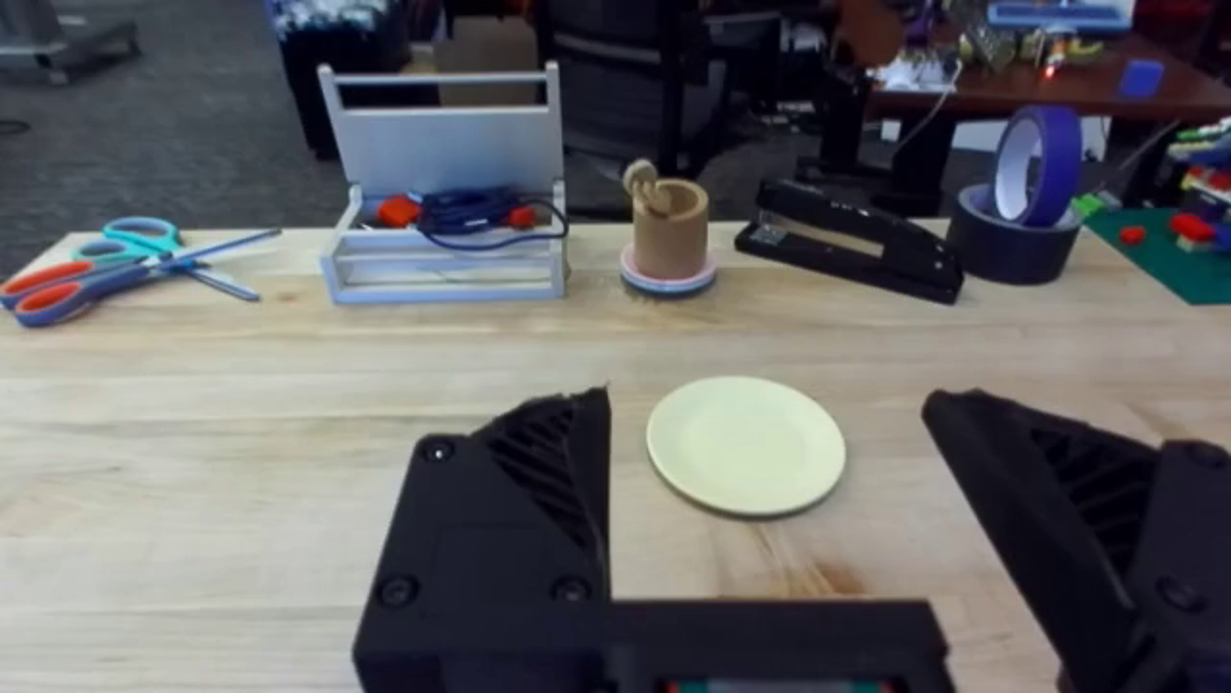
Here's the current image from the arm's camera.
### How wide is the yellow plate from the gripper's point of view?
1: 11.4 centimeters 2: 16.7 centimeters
1: 11.4 centimeters

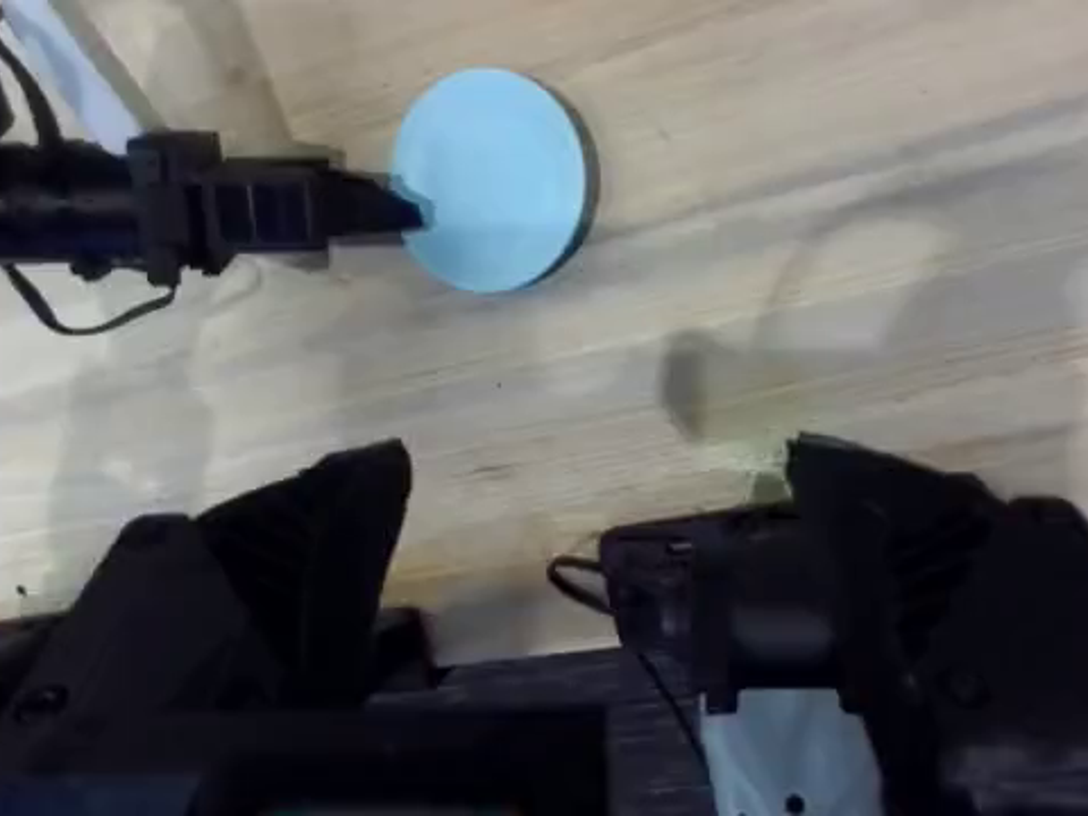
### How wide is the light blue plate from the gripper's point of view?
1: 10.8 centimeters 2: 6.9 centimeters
1: 10.8 centimeters

